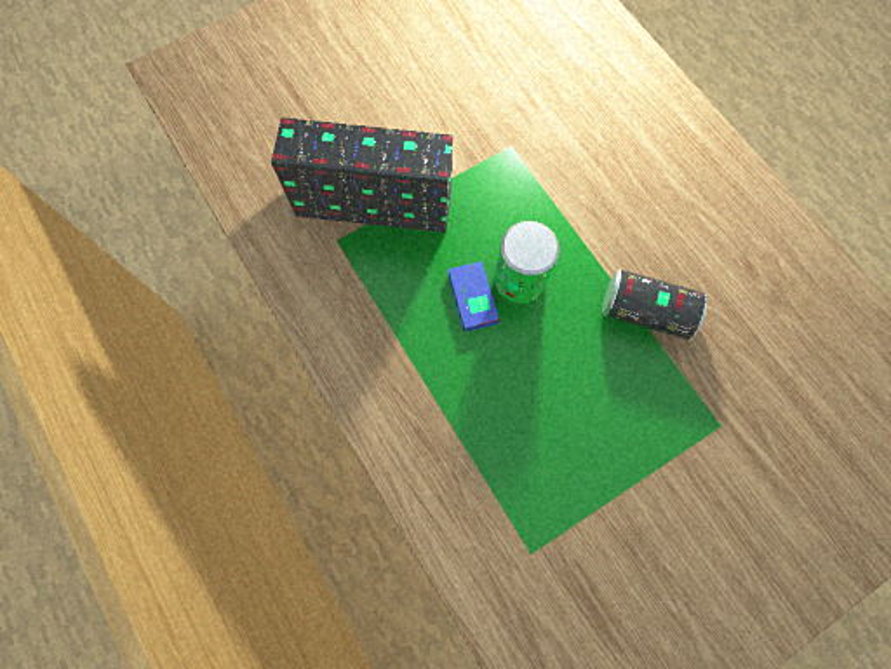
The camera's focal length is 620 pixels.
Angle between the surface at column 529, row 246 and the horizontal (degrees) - 0°
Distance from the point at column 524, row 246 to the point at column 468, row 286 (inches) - 4.5 inches
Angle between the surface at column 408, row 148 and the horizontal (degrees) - 0°
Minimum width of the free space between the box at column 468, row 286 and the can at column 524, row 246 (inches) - 0.4 inches
